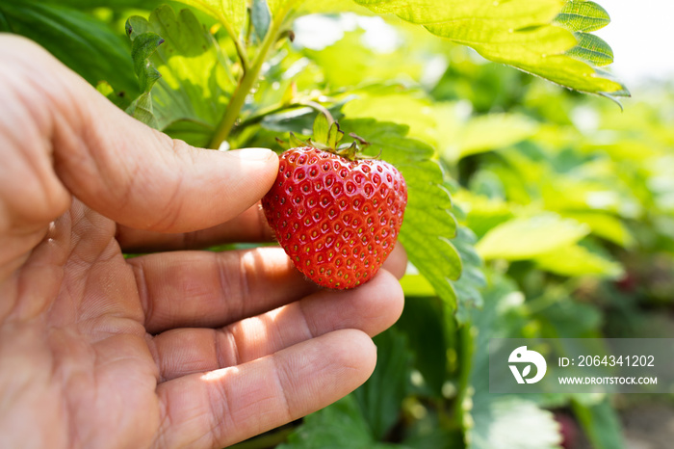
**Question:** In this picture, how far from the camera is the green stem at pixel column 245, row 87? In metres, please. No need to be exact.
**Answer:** 0.21

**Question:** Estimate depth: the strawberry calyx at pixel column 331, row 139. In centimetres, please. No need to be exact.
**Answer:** 20

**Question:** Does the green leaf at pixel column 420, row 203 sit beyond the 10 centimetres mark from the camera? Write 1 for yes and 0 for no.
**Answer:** 1

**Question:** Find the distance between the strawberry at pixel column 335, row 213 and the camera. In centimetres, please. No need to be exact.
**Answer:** 20

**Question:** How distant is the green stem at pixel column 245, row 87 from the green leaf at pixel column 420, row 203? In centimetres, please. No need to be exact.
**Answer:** 6

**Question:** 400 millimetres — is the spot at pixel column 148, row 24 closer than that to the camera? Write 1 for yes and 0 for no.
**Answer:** 1

